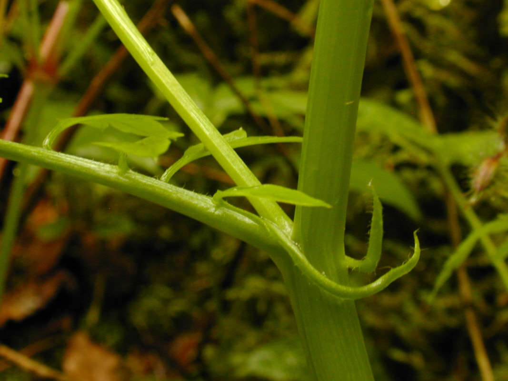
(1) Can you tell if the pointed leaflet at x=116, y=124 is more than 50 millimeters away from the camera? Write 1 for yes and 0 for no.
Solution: 1
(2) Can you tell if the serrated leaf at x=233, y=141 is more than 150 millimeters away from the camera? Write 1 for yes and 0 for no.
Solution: 0
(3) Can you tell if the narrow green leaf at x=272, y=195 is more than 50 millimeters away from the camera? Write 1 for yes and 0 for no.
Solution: 1
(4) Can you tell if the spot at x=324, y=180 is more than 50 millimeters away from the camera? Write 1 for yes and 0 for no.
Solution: 1
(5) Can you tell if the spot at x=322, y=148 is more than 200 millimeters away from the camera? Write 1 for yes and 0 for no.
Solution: 0
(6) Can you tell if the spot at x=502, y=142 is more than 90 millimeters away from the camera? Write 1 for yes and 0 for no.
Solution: 1
